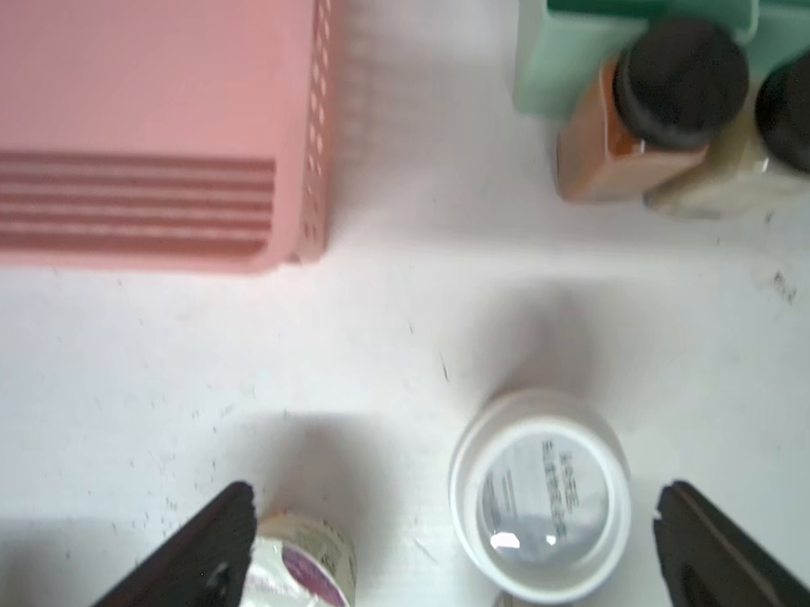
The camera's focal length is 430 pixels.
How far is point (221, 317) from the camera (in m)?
0.24
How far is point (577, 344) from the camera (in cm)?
24.8
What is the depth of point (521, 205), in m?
0.25
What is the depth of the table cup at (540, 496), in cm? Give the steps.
Real span ≈ 6.9 cm
Edge pixels: (449, 505), (628, 489)
Apparent span = sqrt((628 - 449)^2 + (505 - 489)^2) = 180 px
Depth = focal length * real span / apparent span = 430 * 6.9 / 180 = 16.5 cm
